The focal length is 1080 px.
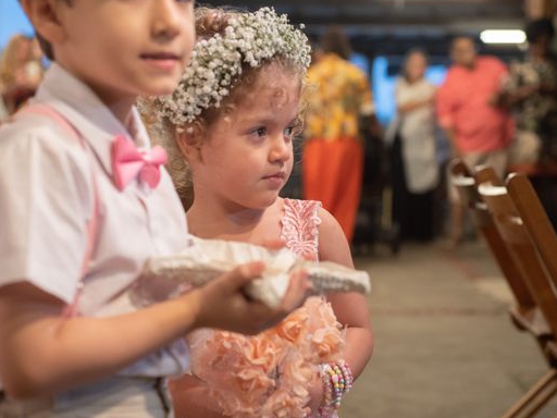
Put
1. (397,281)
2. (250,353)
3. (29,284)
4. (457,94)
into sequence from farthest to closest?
1. (457,94)
2. (397,281)
3. (250,353)
4. (29,284)

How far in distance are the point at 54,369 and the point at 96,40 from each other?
36 centimetres

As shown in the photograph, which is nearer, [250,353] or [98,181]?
[98,181]

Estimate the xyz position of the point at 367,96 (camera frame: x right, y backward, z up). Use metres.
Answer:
(0.73, -8.87, 0.93)

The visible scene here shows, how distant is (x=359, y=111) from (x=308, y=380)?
24.3 ft

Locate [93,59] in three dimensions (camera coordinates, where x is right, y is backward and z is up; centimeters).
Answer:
(-21, -122, 17)

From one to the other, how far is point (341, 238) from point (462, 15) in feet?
67.7

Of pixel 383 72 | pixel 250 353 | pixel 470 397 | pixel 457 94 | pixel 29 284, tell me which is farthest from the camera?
pixel 383 72

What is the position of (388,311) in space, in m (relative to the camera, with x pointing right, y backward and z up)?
(0.71, -7.00, -0.67)

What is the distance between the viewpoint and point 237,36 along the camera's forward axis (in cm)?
199

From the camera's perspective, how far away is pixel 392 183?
38.5 ft

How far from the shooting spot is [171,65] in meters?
1.22

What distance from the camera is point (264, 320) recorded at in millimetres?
1184

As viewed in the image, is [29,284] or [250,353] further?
[250,353]

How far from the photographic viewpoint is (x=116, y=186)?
1234 millimetres

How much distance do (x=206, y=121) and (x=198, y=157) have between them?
84 millimetres

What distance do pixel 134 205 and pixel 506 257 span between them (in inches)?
102

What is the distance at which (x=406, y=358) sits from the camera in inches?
221

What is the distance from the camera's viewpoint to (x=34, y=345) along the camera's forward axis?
3.68 feet

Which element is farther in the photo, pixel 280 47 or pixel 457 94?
pixel 457 94

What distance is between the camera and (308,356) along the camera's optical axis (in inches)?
68.7

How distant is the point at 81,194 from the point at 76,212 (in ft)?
0.08

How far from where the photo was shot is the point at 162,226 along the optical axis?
130 cm
